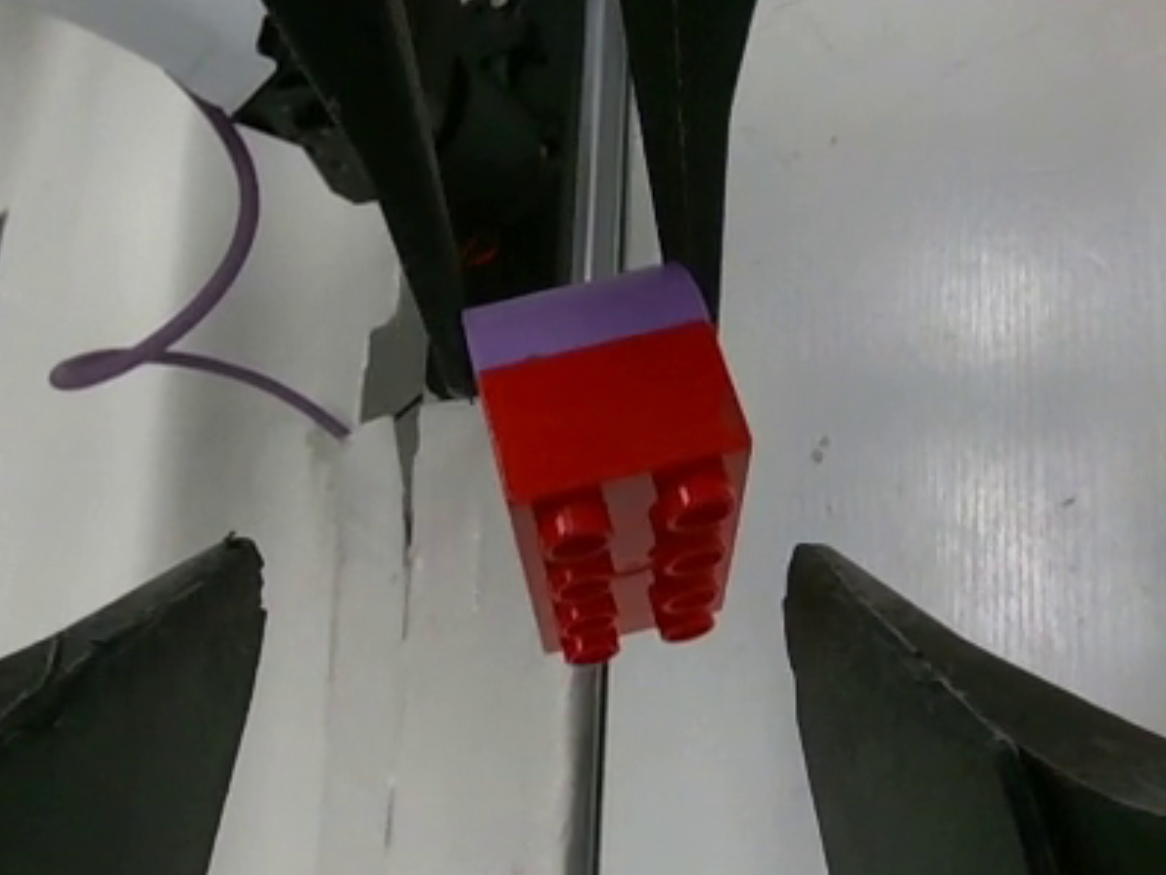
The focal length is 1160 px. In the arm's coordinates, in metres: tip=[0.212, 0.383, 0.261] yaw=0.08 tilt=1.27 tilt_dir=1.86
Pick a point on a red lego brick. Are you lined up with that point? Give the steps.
Red lego brick: at (627, 444)
Going straight down, the gripper lands at: (555, 575)
Error right in the image ≈ 0.019 m
Error up in the image ≈ 0.013 m
Image right, in the arm's axes = (cos(yaw), sin(yaw)) = (cos(0.08), sin(0.08)) = (0.997, 0.080)
Image up, in the arm's axes = (-sin(yaw), cos(yaw)) = (-0.080, 0.997)
Move = error right · image right + error up · image up = 0.019 · (0.997, 0.080) + 0.013 · (-0.080, 0.997) = (0.018, 0.014) m
New position = tip + move = (0.212, 0.383) + (0.018, 0.014) = (0.230, 0.397) m
Length of the move = √(0.018² + 0.014²) = 0.023 m
Lined up (within 0.02 m)? 0.023 ≥ 0.02, so no
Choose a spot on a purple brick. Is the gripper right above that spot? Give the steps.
Purple brick: at (591, 312)
Going straight down, the gripper lands at: (555, 575)
Error right in the image ≈ 0.013 m
Error up in the image ≈ 0.032 m
Image right, in the arm's axes = (cos(yaw), sin(yaw)) = (cos(0.08), sin(0.08)) = (0.997, 0.080)
Image up, in the arm's axes = (-sin(yaw), cos(yaw)) = (-0.080, 0.997)
Move = error right · image right + error up · image up = 0.013 · (0.997, 0.080) + 0.032 · (-0.080, 0.997) = (0.010, 0.033) m
New position = tip + move = (0.212, 0.383) + (0.010, 0.033) = (0.222, 0.416) m
Length of the move = √(0.010² + 0.033²) = 0.034 m
Lined up (within 0.02 m)? 0.034 ≥ 0.02, so no
